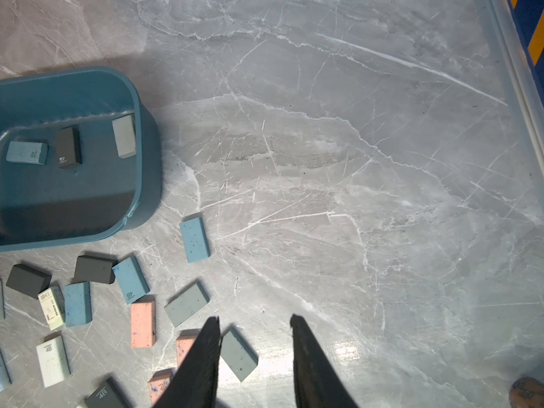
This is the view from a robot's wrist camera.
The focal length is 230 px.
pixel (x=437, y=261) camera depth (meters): 0.265
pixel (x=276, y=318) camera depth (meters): 0.259
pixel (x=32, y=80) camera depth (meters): 0.216
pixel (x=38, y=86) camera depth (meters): 0.225
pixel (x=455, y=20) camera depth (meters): 0.292
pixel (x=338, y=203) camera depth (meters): 0.271
